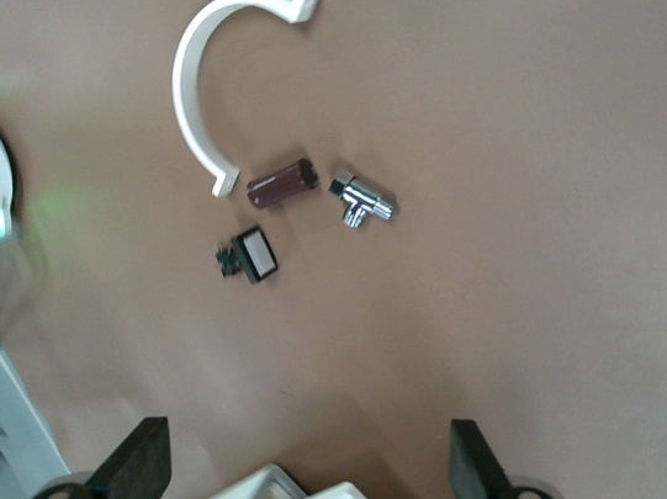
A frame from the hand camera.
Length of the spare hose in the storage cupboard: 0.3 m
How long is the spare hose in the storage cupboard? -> It is 0.3 m long.
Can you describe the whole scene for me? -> The camera looks down on a smooth brown surface with a small dark reddish-brown cylinder, a shiny metal T-shaped fitting and a black piece with a pale square face grouped together. A white curved piece reaches in from the top, and other pale objects are partly visible at the left and bottom edges. Two dark gripper fingers show along the bottom.
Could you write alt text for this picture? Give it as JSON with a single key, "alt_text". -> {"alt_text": "View from above of a few small objects on a plain brown surface, with dark gripper fingers at the bottom edge"}
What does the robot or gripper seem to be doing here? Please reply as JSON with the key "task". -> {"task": "possibly getting ready to pick up one of the small parts lying on the brown surface"}
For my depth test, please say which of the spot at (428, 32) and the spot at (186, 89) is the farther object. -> The spot at (186, 89)
